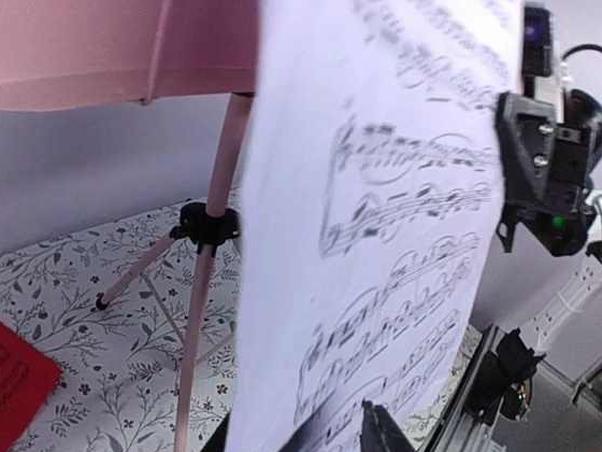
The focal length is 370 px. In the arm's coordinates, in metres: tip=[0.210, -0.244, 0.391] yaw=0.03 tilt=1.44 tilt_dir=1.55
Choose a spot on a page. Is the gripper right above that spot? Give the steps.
Page: at (414, 212)
Spot straight below the gripper: (308, 420)
Error right in the image ≈ 0.019 m
Error up in the image ≈ 0.049 m
Image right, in the arm's axes = (cos(yaw), sin(yaw)) = (cos(0.03), sin(0.03)) = (1.000, 0.030)
Image up, in the arm's axes = (-sin(yaw), cos(yaw)) = (-0.030, 1.000)
Move = error right × image right + error up × image up = 0.019 × (1.000, 0.030) + 0.049 × (-0.030, 1.000) = (0.018, 0.050) m
New position = tip + move = (0.210, -0.244) + (0.018, 0.050) = (0.228, -0.194) m
Distance to move = √(0.018² + 0.050²) = 0.053 m
Lined up (within 0.02 m)? 0.053 ≥ 0.02, so no
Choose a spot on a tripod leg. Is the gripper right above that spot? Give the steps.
Tripod leg: at (240, 104)
Spot straight below the gripper: (308, 420)
Error right in the image ≈ -0.060 m
Error up in the image ≈ 0.229 m
Image right, in the arm's axes = (cos(yaw), sin(yaw)) = (cos(0.03), sin(0.03)) = (1.000, 0.030)
Image up, in the arm's axes = (-sin(yaw), cos(yaw)) = (-0.030, 1.000)
Move = error right × image right + error up × image up = -0.060 × (1.000, 0.030) + 0.229 × (-0.030, 1.000) = (-0.067, 0.227) m
New position = tip + move = (0.210, -0.244) + (-0.067, 0.227) = (0.143, -0.017) m
Distance to move = √((-0.067)² + 0.227²) = 0.237 m
Lined up (within 0.02 m)? 0.237 ≥ 0.02, so no
